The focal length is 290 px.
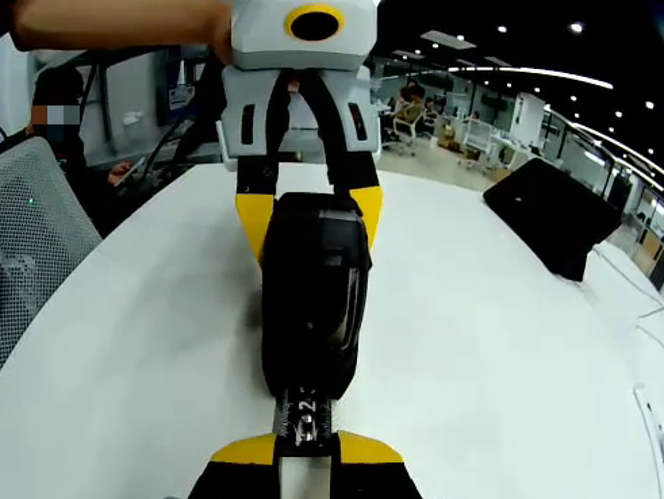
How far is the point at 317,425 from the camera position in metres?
0.110

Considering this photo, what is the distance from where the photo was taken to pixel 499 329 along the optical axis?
19.7cm

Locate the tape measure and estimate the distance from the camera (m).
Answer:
(311,280), 0.109 m

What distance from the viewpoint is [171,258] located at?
0.746 ft

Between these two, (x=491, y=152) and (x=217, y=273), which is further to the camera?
(x=491, y=152)

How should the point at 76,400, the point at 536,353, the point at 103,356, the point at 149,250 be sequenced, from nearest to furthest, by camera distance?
1. the point at 76,400
2. the point at 103,356
3. the point at 536,353
4. the point at 149,250

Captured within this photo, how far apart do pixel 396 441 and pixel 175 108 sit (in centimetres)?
307.2

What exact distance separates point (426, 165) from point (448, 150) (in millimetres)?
1498

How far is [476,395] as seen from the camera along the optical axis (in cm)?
14.4

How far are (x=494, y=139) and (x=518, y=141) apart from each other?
42.16 inches

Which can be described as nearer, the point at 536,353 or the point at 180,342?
the point at 180,342

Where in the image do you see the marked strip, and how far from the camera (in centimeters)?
(304, 415), 11.3 centimeters

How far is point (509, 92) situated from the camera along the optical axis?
423.8 cm

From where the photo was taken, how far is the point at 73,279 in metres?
0.188

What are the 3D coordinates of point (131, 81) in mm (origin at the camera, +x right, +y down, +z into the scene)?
(-1609, -1520, 1682)

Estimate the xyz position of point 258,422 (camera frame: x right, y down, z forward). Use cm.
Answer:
(-3.5, 8.5, 12.0)

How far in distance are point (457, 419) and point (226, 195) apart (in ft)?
1.144

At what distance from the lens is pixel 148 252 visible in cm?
23.3

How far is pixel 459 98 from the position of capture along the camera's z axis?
471.3 centimetres
